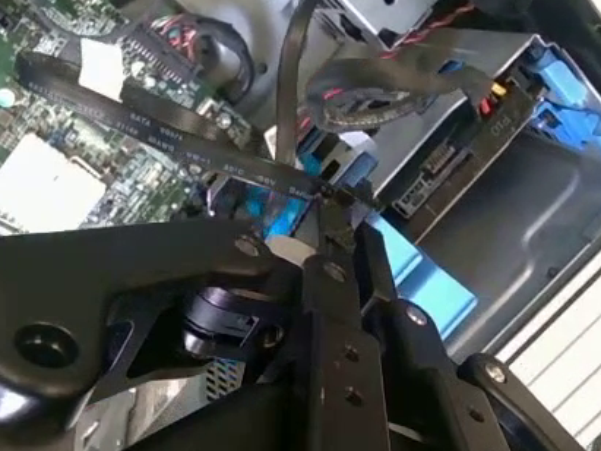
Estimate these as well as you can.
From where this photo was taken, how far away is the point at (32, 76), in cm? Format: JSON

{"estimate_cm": 15.1}

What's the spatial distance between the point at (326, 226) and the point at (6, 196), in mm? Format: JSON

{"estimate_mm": 208}

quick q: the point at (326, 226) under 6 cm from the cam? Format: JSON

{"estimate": false}

